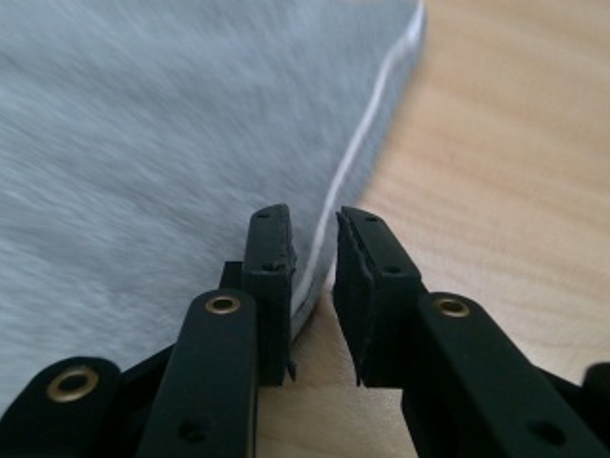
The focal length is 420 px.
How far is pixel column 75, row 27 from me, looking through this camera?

13.9 cm

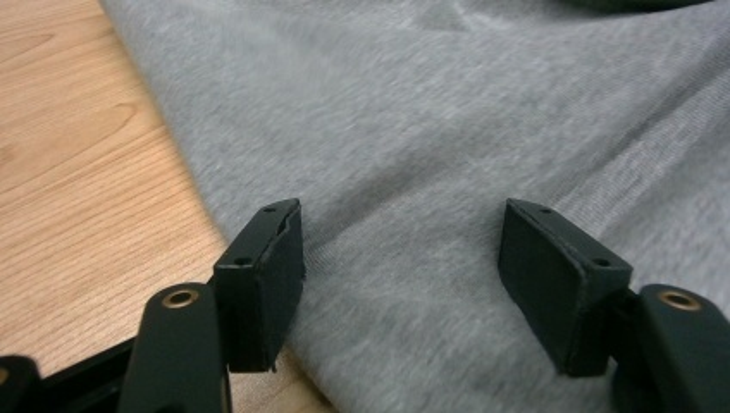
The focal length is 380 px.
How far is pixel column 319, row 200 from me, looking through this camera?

9.6 cm

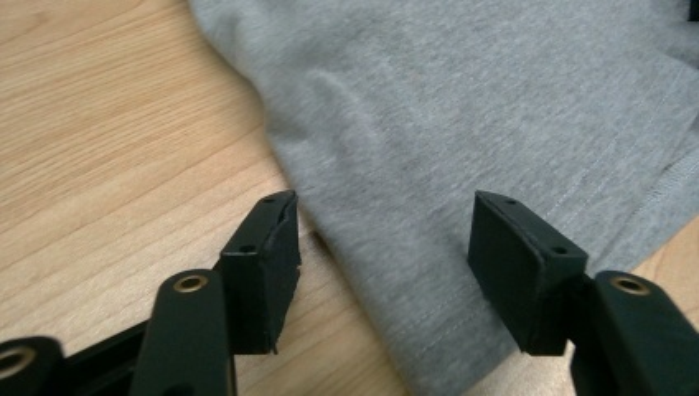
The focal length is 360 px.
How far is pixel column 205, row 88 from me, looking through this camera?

13.9 cm

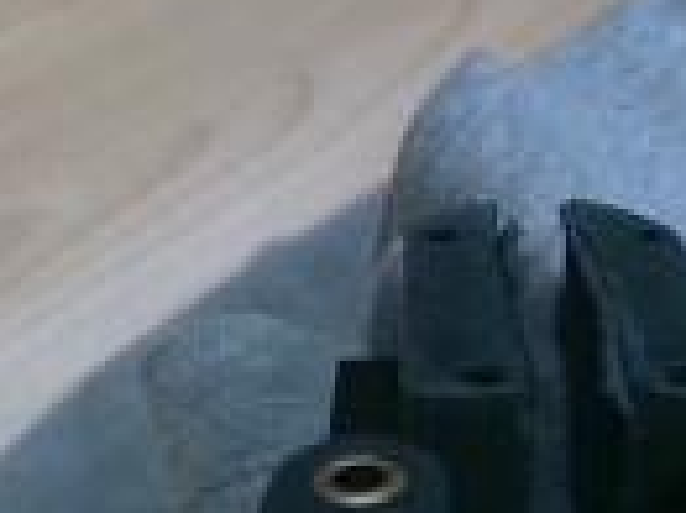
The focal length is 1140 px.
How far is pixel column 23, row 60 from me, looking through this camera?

27.4 cm

